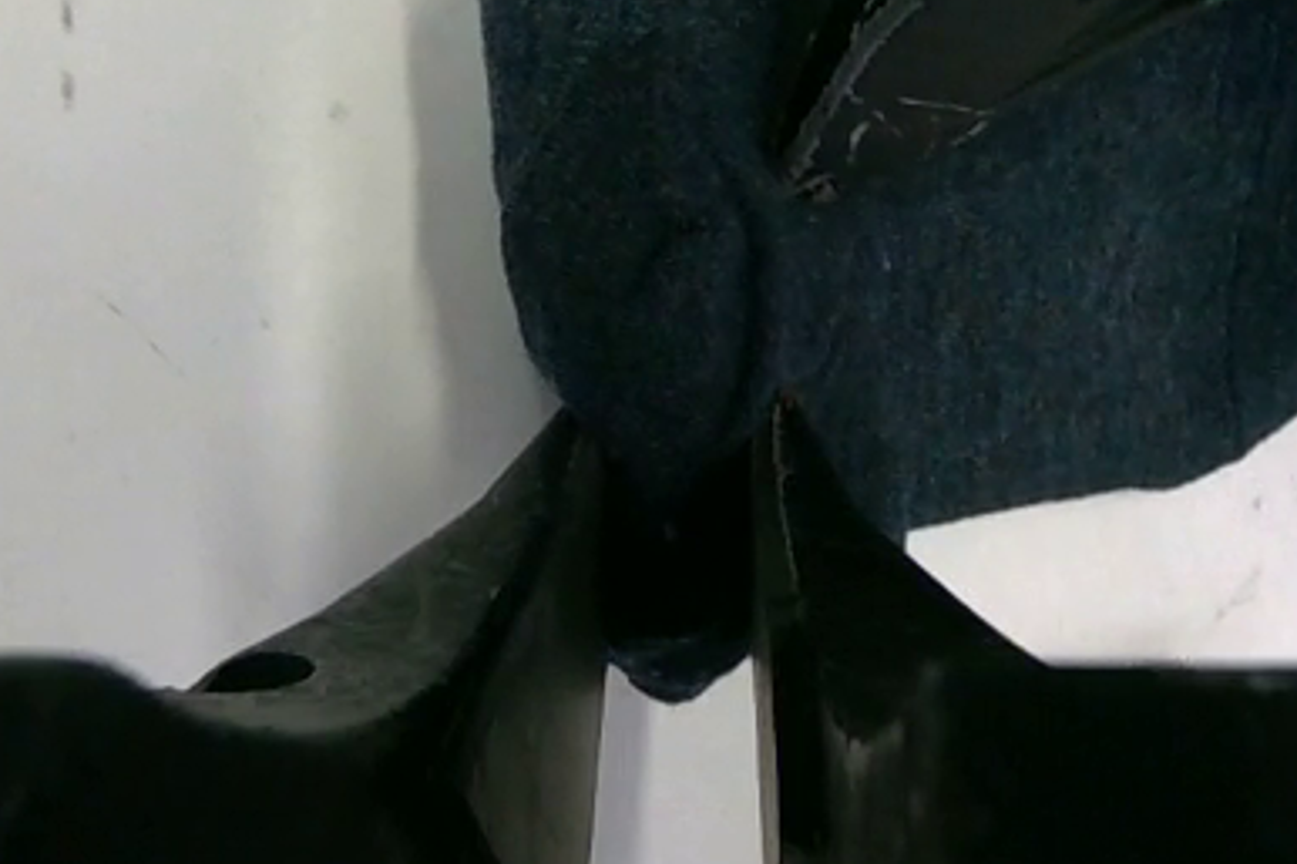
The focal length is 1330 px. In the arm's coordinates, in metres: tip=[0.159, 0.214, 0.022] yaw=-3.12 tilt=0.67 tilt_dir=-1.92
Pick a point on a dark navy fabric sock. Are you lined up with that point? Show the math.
Dark navy fabric sock: pixel (1100, 294)
Spot straight below the gripper: (682, 426)
Offset right in the image ≈ 0.058 m
Offset up in the image ≈ 0.008 m
Image right, in the arm's axes = (cos(yaw), sin(yaw)) = (cos(-3.12), sin(-3.12)) = (-1.000, -0.022)
Image up, in the arm's axes = (-sin(yaw), cos(yaw)) = (0.022, -1.000)
Move = offset right · image right + offset up · image up = 0.058 · (-1.000, -0.022) + 0.008 · (0.022, -1.000) = (-0.058, -0.009) m
Goal = tip + move = (0.159, 0.214) + (-0.058, -0.009) = (0.101, 0.205) m
Length of the move = √((-0.058)² + (-0.009)²) = 0.059 m
Lined up (within 0.02 m)? 0.059 ≥ 0.02, so no
